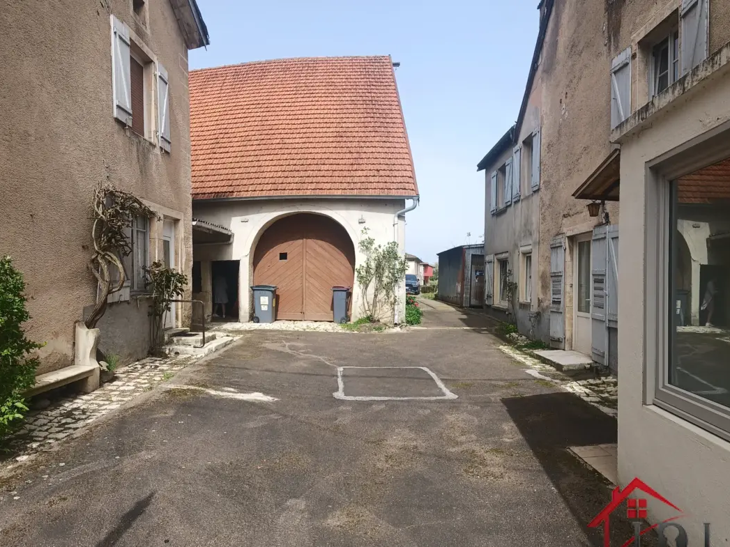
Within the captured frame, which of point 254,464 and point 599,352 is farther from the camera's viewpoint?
point 599,352

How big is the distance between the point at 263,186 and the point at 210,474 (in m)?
9.80

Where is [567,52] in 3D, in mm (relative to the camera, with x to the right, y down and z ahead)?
(3678, -4011, 8751)

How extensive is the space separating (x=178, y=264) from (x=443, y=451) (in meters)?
6.93

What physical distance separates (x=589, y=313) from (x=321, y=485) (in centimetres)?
602

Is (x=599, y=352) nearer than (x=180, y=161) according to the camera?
Yes

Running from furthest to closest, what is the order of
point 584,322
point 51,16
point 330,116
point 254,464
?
1. point 330,116
2. point 584,322
3. point 51,16
4. point 254,464

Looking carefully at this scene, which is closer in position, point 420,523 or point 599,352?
point 420,523

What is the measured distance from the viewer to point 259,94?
15117mm

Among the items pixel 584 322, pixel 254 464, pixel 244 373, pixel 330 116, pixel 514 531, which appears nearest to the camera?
pixel 514 531

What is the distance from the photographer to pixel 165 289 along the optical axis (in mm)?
7814

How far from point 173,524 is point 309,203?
10.2m

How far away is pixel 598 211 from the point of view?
6906 mm

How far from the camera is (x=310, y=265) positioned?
1312 cm

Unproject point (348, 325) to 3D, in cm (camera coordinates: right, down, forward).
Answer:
(-42, 130, 1197)

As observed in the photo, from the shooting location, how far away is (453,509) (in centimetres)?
311

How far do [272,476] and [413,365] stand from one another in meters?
4.47

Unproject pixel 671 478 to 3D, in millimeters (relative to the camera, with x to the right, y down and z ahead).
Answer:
(1647, 1103, 2601)

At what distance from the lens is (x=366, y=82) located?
14.6 m

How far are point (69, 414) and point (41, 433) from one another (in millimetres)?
570

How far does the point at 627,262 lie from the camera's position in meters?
3.06

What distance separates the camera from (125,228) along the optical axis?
7148mm

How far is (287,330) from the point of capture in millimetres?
11324
